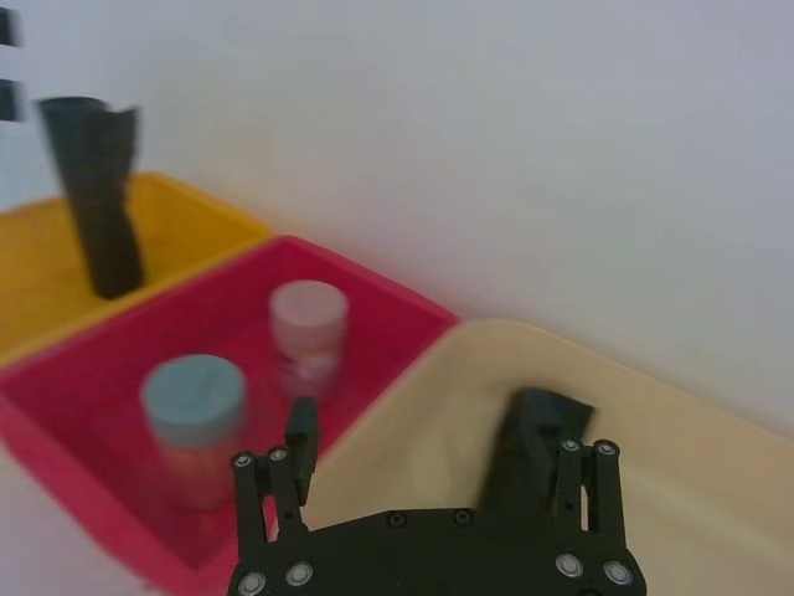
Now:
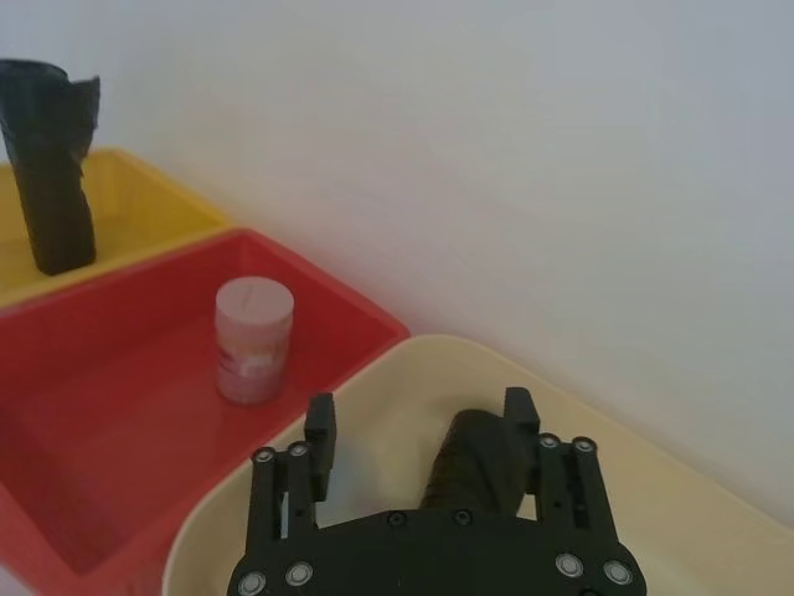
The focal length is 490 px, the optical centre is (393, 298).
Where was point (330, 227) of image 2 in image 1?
[369, 224]
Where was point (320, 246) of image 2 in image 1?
[361, 244]
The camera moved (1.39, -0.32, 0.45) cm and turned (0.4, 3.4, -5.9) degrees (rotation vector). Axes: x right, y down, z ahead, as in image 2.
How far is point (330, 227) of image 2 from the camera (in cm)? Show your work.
In image 1: (369, 224)
Lens distortion: small
With the camera's turn undone = (369, 224) rotated by (-0.4, -3.4, 5.9) degrees = (347, 224)
Parallax in x = 347 - 330 = 17 px
Pixels from centre = 347 - 393 = -46 px
Depth = (focal length × move right - pixels from centre × move ahead) / parallax = (490 × 1.39 - (-46) × 0.45) / 17 = (681.1 - (-20.7)) / 17 = 701.8 / 17 = 41.3 cm
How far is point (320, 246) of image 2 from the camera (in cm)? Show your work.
In image 1: (361, 244)
Lens distortion: small
With the camera's turn undone = (361, 244) rotated by (-0.4, -3.4, 5.9) degrees = (337, 243)
Parallax in x = 337 - 320 = 17 px
Pixels from centre = 337 - 393 = -56 px
Depth = (focal length × move right - pixels from centre × move ahead) / parallax = (490 × 1.39 - (-56) × 0.45) / 17 = (681.1 - (-25.2)) / 17 = 706.3 / 17 = 41.5 cm
